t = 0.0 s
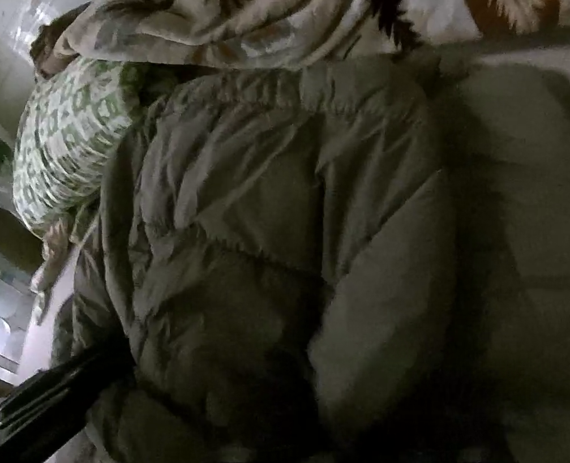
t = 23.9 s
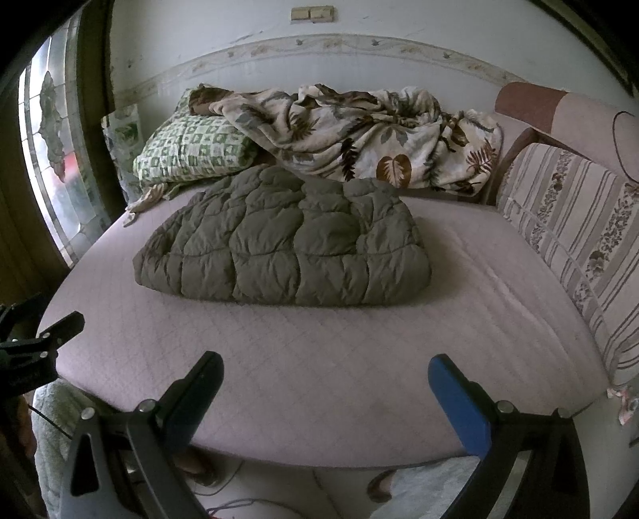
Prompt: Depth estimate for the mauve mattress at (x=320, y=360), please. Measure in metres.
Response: Roughly 0.318 m from the viewpoint.

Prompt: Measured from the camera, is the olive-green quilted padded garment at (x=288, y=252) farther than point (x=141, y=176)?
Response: Nope

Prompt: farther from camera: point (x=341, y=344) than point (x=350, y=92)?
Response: Nope

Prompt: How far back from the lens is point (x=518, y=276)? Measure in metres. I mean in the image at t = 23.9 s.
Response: Close to 0.440 m.

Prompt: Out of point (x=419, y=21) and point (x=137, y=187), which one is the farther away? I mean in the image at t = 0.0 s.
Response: That's point (x=419, y=21).

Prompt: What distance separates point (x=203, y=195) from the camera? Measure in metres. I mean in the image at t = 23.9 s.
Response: Its depth is about 0.535 m.

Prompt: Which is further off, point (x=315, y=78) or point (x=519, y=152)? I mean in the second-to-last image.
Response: Point (x=315, y=78).

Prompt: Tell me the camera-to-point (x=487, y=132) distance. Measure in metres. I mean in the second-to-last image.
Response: The camera is 0.137 m from point (x=487, y=132).

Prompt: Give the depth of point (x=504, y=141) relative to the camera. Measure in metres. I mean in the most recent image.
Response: 0.590 m from the camera.

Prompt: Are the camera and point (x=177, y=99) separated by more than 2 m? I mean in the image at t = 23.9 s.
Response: Nope

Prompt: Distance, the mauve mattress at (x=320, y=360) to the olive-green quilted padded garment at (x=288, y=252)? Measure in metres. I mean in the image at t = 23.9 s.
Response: I get 0.156 m.

